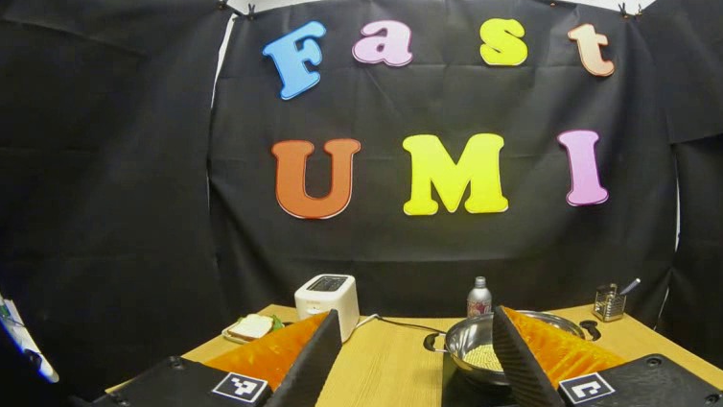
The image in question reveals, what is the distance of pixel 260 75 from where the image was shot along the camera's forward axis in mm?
1100

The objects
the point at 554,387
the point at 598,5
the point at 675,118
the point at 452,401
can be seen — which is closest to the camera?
the point at 554,387

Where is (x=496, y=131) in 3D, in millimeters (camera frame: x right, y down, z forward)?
(448, -274, 932)

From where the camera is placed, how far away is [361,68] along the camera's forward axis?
1.034m

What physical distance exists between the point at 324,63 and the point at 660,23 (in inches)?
59.93

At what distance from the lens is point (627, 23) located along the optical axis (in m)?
0.738

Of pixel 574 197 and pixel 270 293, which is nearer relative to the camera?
pixel 574 197

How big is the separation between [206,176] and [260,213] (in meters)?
0.260

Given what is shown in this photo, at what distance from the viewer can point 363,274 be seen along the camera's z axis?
3.308 feet

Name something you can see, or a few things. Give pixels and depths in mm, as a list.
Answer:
- bottle (478, 297): 672 mm
- toaster (327, 295): 712 mm
- pot (478, 354): 480 mm

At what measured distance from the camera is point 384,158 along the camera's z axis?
1.007m

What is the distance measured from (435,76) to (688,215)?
3.683ft

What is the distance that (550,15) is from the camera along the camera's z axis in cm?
87.6

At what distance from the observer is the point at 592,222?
0.813m

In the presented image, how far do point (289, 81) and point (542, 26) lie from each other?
1.059 meters

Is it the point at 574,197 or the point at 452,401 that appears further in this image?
the point at 574,197

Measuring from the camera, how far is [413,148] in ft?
3.241

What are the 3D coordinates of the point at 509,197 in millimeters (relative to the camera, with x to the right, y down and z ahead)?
(481, -19, 918)
